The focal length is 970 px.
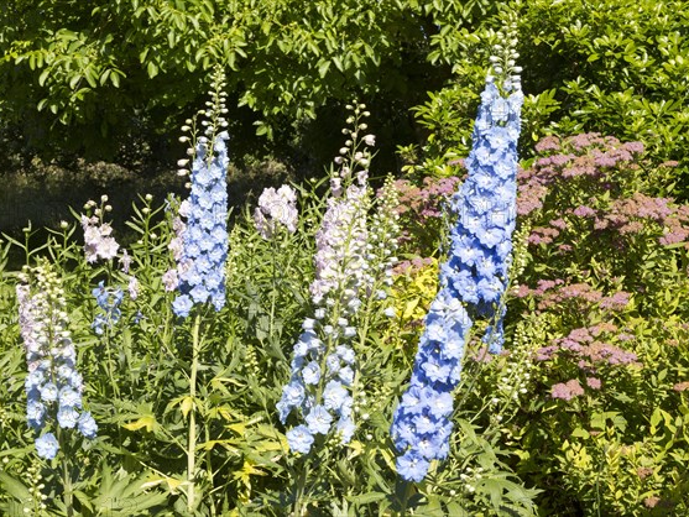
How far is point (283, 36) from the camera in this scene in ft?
27.1

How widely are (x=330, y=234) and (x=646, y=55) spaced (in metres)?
3.68

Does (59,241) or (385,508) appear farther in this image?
(59,241)

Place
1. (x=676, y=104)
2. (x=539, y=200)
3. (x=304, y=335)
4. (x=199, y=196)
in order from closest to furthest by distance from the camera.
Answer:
(x=304, y=335)
(x=199, y=196)
(x=539, y=200)
(x=676, y=104)

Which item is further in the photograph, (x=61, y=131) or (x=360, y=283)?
(x=61, y=131)

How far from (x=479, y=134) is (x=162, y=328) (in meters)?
2.01

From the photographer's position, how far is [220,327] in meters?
4.65

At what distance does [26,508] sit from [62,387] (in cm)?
44

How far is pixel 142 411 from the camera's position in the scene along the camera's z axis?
363cm

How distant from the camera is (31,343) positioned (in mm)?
3091

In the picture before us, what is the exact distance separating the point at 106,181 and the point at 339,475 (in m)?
17.1

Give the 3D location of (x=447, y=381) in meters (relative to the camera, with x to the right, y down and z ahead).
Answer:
(0.30, 0.35, 2.80)

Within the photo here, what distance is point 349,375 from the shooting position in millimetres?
2885

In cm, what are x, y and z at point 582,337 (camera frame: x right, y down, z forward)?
(108, 36, 442)

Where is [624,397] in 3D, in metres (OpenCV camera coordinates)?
(1.31, 0.65, 4.55)

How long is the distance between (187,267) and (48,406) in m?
0.91

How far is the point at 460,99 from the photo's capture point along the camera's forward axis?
6.64 m

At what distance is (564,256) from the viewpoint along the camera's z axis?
17.5 feet

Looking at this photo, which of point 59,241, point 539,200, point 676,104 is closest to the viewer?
point 539,200

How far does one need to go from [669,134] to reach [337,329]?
12.7 ft

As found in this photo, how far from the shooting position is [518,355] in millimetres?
3603

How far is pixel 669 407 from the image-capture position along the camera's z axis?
462 cm

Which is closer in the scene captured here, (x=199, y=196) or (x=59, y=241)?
(x=199, y=196)
